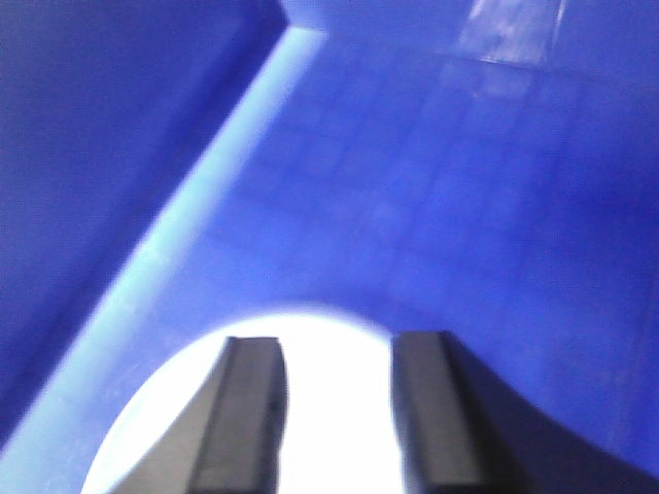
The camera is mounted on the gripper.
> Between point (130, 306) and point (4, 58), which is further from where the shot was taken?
point (130, 306)
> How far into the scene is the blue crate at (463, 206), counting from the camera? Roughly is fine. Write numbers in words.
thirty-two centimetres
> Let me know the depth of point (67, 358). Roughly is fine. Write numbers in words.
thirty-three centimetres
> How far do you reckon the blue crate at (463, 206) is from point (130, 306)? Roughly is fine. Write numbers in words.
twenty-three centimetres
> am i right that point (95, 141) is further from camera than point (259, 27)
nope
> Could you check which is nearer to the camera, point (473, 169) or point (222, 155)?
point (473, 169)
